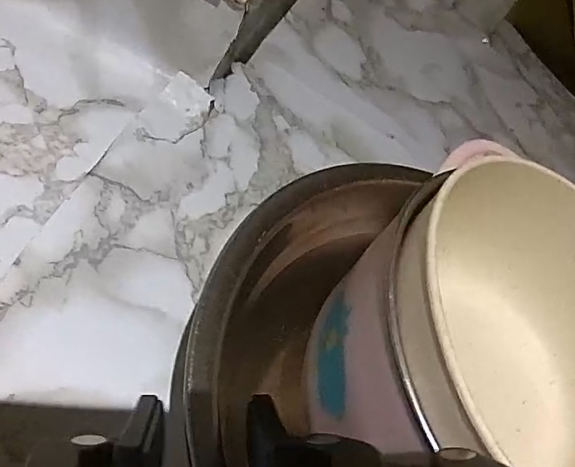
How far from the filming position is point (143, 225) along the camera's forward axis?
0.749ft

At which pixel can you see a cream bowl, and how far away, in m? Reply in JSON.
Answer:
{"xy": [561, 341], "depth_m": 0.195}

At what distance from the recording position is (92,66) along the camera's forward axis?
0.867ft

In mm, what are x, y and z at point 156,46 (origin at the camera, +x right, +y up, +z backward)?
(-58, 86, -271)

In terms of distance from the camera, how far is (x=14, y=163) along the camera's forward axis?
21.8 cm

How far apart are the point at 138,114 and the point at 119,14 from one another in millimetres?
51

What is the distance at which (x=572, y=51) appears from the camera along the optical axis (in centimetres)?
48.5

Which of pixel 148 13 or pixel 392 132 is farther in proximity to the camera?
pixel 392 132

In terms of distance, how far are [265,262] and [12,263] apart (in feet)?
0.29

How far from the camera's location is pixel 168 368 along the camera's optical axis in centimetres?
20.1

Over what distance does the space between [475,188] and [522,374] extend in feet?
0.21

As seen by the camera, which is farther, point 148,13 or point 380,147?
point 380,147

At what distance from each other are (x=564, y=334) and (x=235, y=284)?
11.6cm

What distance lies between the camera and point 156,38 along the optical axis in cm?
26.9

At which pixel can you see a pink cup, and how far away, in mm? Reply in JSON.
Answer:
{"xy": [345, 366], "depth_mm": 140}

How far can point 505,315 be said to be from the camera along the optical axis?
0.20 m

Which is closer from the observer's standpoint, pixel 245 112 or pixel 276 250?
pixel 276 250

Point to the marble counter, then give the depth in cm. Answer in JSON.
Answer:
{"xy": [13, 175], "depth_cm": 21.5}

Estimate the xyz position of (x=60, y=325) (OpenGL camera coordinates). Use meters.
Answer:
(-0.074, -0.030, -0.192)

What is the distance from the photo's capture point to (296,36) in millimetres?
347
